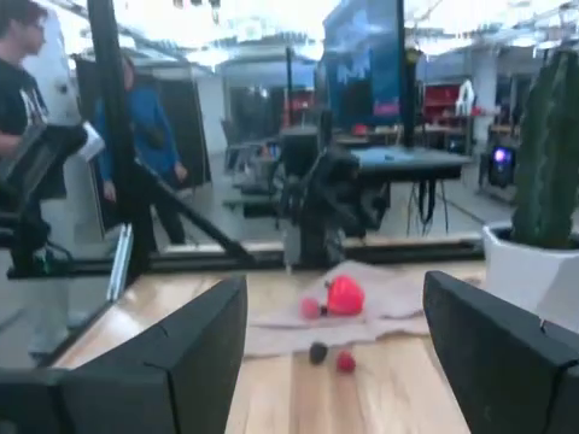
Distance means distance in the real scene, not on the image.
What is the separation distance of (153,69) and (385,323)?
468.9cm

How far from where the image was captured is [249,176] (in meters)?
1.487

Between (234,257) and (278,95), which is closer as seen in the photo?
(234,257)

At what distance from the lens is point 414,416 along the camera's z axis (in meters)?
0.402

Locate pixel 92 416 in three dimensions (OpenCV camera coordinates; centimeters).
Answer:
(-2.0, 2.1, 4.0)

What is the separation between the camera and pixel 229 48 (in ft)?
14.925

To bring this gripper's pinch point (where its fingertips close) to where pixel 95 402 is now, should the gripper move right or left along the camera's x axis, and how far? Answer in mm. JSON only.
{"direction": "left", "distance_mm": 33}

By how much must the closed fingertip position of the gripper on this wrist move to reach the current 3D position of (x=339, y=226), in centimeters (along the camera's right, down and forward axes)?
(5.8, -0.6, 44.2)

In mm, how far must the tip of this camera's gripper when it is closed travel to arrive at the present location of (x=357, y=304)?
504

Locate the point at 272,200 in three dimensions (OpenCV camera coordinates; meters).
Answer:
(-0.053, -0.049, 1.189)

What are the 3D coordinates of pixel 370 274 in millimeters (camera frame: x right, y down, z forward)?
(151, 106, 720)

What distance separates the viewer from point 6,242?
79.7 centimetres

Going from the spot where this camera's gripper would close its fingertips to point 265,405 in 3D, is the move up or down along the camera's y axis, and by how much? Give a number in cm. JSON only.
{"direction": "down", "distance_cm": 19.0}

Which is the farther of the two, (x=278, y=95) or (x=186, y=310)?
(x=278, y=95)

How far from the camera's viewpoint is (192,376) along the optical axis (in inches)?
2.60

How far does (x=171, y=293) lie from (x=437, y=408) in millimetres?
500

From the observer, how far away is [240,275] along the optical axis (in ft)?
2.615

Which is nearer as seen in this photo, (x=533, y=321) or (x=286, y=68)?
(x=533, y=321)

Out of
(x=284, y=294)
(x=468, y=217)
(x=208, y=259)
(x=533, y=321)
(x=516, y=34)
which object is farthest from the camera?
(x=516, y=34)

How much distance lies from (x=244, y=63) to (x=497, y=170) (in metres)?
3.545

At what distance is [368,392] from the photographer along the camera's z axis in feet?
1.451

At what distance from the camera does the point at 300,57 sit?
14.939ft

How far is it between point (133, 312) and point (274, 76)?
14.290ft

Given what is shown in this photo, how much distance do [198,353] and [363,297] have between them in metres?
0.556

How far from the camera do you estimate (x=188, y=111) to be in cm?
457.3

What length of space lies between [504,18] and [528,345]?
5.673m

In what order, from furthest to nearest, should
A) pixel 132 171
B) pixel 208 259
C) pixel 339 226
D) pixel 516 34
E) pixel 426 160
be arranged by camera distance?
1. pixel 516 34
2. pixel 426 160
3. pixel 208 259
4. pixel 132 171
5. pixel 339 226
